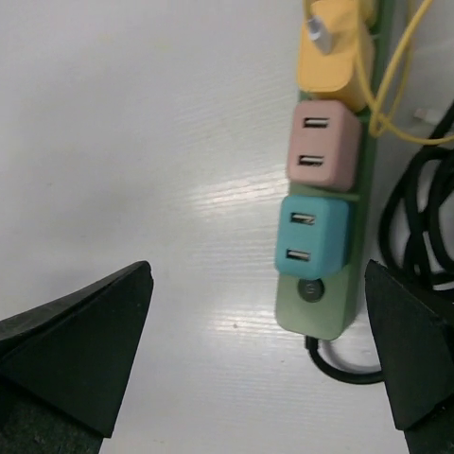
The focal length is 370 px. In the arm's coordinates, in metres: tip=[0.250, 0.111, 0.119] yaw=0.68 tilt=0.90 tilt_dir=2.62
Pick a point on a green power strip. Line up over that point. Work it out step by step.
Green power strip: pixel (313, 312)
Where the gripper would land: (290, 259)
Gap right in the picture: about -0.004 m
Gap up in the picture: about -0.039 m
Picture right, in the arm's axes = (cos(yaw), sin(yaw)) = (cos(0.68), sin(0.68)) = (0.778, 0.629)
Picture up, in the arm's axes = (-sin(yaw), cos(yaw)) = (-0.629, 0.778)
Move = gap right * picture right + gap up * picture up = -0.004 * (0.778, 0.629) + (-0.039) * (-0.629, 0.778) = (0.021, -0.033) m
New position = tip + move = (0.250, 0.111) + (0.021, -0.033) = (0.271, 0.078) m
Distance to move = sqrt(0.021^2 + (-0.033)^2) = 0.039 m
Already lined up (within 0.02 m)? 0.039 >= 0.02, so no
